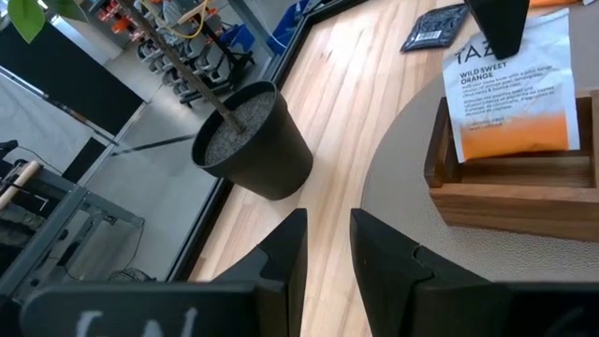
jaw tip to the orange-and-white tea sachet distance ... 0.154 m
